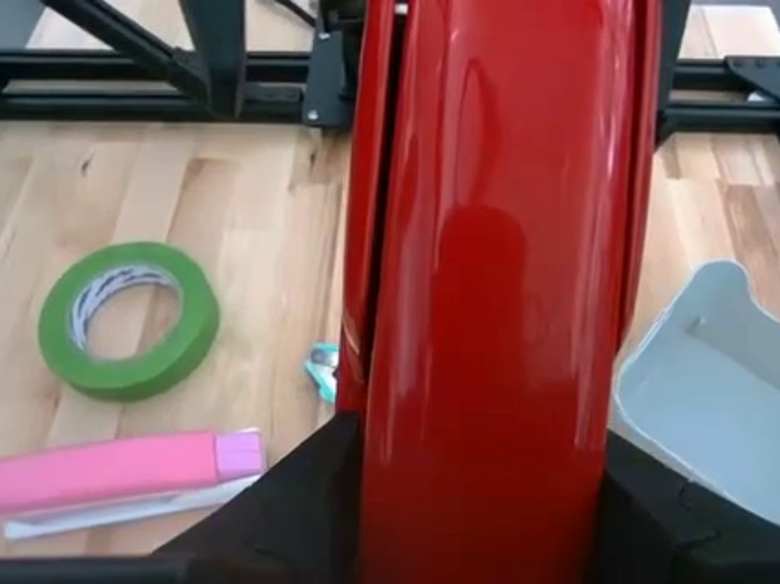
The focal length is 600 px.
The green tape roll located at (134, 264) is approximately 4.8 inches in width.
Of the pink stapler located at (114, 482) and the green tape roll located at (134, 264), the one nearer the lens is the pink stapler.
